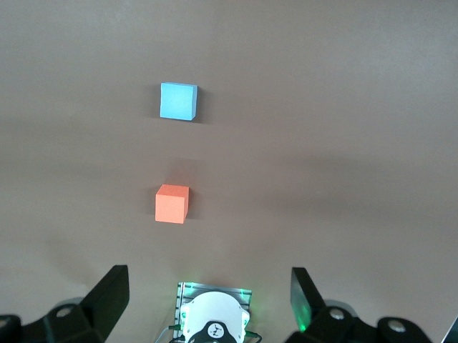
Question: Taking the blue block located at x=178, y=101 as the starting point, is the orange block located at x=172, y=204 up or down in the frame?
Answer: down

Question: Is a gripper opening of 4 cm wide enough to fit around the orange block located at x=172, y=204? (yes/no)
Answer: No

